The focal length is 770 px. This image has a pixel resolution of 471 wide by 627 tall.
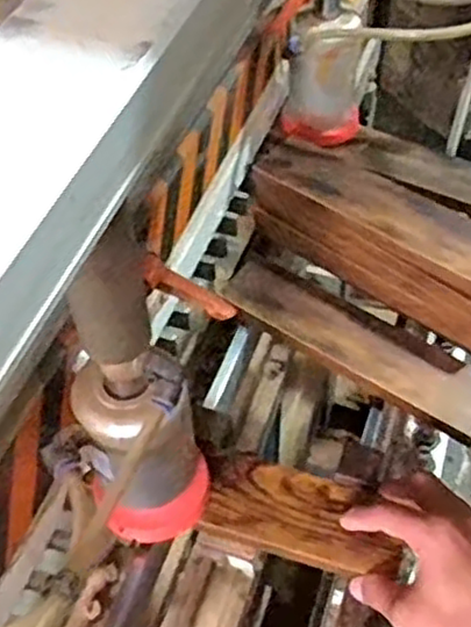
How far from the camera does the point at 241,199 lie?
77.4 cm

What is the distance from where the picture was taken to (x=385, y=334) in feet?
2.097

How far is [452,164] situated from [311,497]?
0.408 metres

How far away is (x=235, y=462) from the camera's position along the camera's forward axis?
0.562 m

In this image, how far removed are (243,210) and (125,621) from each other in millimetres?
414

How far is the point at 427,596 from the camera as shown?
45.3 centimetres

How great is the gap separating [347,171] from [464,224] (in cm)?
11.9

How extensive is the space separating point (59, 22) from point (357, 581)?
387 mm

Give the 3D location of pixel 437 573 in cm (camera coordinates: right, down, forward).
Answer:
(12.3, 15.8, 45.4)

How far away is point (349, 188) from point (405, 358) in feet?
0.519

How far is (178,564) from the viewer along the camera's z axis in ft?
2.319

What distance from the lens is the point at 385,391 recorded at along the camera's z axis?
23.84 inches

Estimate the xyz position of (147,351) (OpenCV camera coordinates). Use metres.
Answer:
(-0.047, 0.021, 0.413)

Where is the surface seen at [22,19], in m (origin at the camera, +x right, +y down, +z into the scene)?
(-0.085, -0.117, 0.314)

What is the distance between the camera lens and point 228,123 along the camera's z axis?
697mm

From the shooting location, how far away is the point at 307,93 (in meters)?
0.773

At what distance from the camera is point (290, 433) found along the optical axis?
1.253 metres
